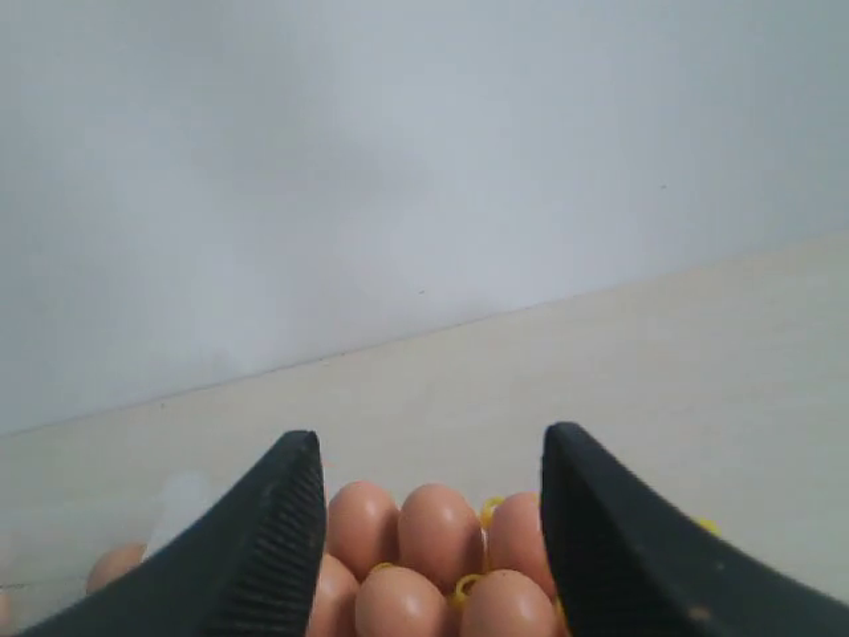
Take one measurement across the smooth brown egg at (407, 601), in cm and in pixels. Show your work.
True size ≈ 4.0 cm
Edge pixels: (356, 601), (446, 601)
Size in the image = 446 − 356 = 90 px
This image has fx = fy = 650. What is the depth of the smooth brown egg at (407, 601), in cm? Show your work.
Distance from the camera = focal length × true size / size in the image = 650 × 4.0 / 90 = 28.9 cm
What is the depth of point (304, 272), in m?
0.552
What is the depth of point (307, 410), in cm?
54.4
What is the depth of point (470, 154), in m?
0.492
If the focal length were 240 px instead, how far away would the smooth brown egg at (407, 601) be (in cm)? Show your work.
Distance from the camera = focal length × true size / size in the image = 240 × 4.0 / 90 = 10.7 cm
